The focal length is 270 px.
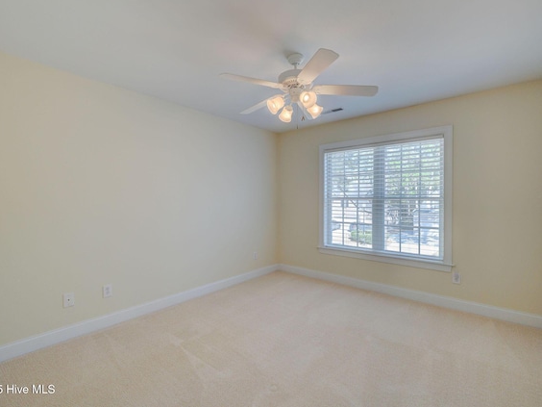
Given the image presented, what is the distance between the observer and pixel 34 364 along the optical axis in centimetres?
207

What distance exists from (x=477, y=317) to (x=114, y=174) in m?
3.97

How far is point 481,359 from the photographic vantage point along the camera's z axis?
6.75ft

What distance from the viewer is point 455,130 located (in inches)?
116

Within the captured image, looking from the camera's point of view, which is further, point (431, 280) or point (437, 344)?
point (431, 280)

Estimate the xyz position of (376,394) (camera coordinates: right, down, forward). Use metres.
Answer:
(0.66, 1.21, 1.71)

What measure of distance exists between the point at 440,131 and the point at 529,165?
87cm

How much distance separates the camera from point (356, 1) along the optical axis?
5.04ft

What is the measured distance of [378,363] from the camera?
80.1 inches

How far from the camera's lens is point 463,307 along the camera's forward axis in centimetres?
293

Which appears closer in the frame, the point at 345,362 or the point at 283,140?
the point at 345,362

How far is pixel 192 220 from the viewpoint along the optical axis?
3.43 m

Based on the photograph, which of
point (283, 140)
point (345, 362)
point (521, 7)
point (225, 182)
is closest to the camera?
point (521, 7)

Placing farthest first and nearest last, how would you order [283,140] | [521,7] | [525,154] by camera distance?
[283,140] > [525,154] > [521,7]

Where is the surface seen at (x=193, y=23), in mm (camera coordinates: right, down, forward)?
(-493, -1147, 1734)

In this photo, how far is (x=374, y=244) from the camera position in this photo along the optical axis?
362cm

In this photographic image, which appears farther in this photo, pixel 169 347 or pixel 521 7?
pixel 169 347

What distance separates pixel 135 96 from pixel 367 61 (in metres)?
2.31

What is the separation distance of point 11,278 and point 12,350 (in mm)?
558

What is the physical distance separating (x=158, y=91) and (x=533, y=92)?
3.69 m

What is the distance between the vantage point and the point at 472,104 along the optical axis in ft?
9.34

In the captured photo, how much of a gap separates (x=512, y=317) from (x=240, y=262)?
3.18 metres

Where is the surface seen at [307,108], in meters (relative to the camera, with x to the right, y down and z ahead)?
(0.27, -0.70, 1.99)
